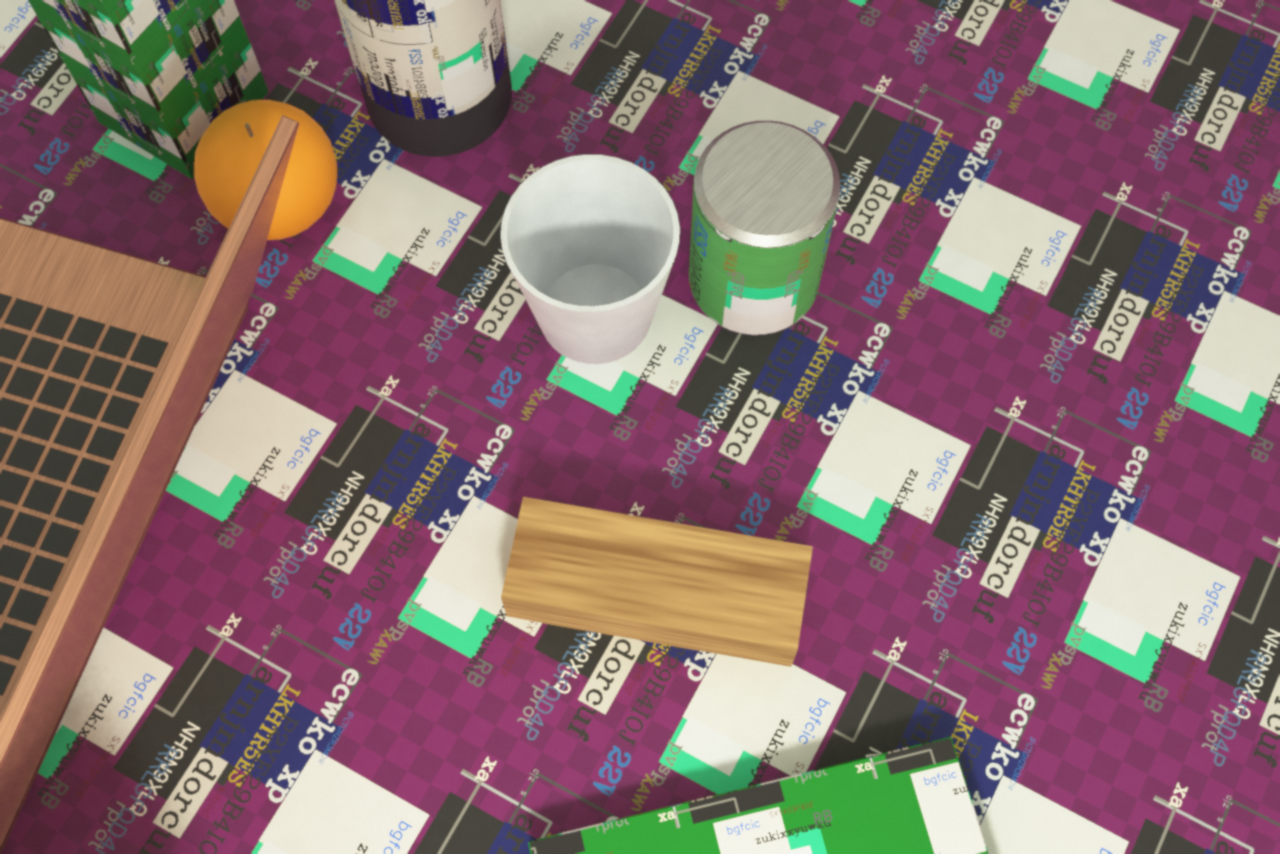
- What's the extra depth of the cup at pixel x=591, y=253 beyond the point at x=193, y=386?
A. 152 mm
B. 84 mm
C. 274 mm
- A
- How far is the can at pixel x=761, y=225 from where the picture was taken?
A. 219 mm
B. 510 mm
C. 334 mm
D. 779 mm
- D
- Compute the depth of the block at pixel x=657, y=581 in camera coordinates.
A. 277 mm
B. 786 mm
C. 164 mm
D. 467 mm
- B
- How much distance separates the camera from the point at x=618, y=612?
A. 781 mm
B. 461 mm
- A
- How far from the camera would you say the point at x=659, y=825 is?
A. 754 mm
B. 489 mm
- A
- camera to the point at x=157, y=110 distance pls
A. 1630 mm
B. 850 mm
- B
